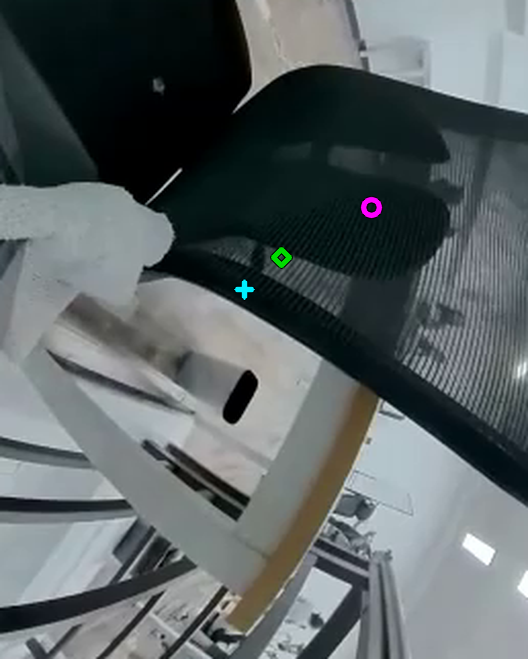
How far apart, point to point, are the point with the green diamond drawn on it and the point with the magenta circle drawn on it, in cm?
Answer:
About 10.2 centimetres
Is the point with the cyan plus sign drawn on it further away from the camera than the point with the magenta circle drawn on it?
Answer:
No
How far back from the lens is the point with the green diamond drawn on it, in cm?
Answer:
About 23.9 centimetres
